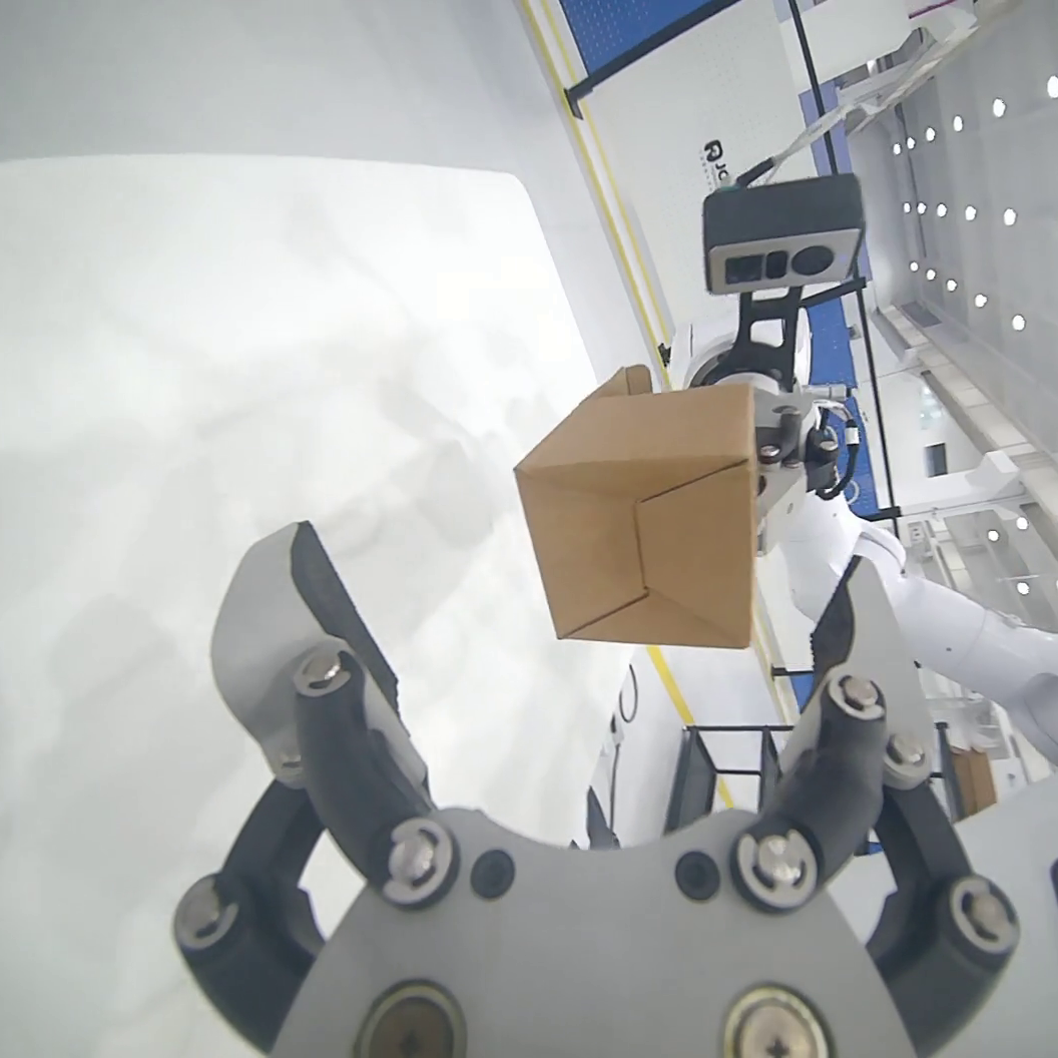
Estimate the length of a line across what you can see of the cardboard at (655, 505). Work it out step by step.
Actual span ≈ 7.9 cm
Opposite edges: (522, 500), (756, 510)
Apparent span = √((756 − 522)² + (510 − 500)²) = 234 px
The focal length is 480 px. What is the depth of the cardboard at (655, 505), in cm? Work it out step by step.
Depth = focal length × actual span ÷ apparent span = 480 × 7.9 ÷ 234 = 16.2 cm
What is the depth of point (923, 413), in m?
5.61
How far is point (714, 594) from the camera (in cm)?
16.9
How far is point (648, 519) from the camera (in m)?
0.16
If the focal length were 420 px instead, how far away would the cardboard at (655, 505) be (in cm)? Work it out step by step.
Depth = focal length × actual span ÷ apparent span = 420 × 7.9 ÷ 234 = 14.2 cm
